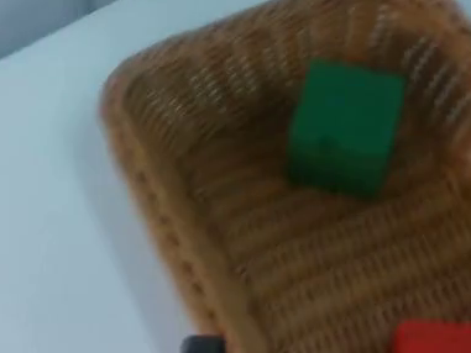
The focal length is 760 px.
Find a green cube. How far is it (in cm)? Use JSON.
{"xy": [344, 125], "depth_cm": 36.5}
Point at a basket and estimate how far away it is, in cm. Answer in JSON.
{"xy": [305, 275], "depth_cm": 38.7}
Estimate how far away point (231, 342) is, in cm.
31.9
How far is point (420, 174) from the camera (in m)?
0.409
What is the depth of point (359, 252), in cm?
39.1
